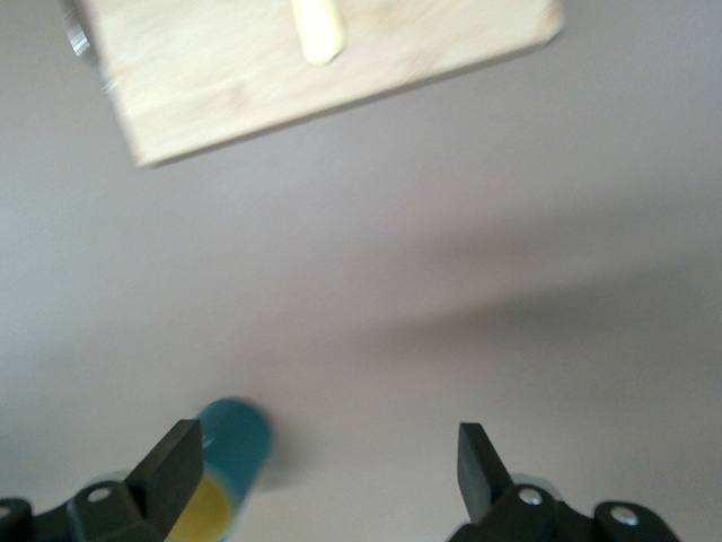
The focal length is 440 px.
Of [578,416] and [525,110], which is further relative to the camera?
[578,416]

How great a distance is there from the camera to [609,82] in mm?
319

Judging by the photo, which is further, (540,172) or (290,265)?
(290,265)

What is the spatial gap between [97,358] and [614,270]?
475mm

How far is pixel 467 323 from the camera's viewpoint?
1.217 ft

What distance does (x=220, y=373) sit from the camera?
1.347ft

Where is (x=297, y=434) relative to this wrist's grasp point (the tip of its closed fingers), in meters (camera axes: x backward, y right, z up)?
(-0.250, -0.053, -0.094)

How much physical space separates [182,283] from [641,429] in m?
0.423

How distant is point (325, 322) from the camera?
38.7cm

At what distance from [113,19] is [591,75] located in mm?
369

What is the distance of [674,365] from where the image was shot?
1.170ft

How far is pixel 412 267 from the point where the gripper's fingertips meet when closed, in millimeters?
219

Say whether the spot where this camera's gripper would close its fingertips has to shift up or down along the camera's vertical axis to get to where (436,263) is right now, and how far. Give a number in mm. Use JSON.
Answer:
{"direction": "up", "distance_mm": 67}

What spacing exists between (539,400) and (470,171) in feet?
0.674

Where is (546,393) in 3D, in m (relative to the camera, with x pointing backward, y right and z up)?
(-0.375, 0.158, -0.104)

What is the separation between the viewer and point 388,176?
354 millimetres

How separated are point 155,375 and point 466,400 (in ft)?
0.968

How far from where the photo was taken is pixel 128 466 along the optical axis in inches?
17.59

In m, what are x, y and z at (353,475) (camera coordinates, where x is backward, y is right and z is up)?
(-0.416, -0.010, -0.194)

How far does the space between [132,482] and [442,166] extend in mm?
298

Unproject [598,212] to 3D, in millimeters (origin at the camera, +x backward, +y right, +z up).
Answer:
(-339, 183, 47)

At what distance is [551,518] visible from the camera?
0.319 feet

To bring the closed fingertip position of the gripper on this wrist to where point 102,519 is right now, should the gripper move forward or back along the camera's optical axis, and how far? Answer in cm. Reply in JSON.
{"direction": "back", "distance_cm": 6.8}

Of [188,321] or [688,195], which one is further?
[188,321]

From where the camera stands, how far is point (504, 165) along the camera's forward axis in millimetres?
341
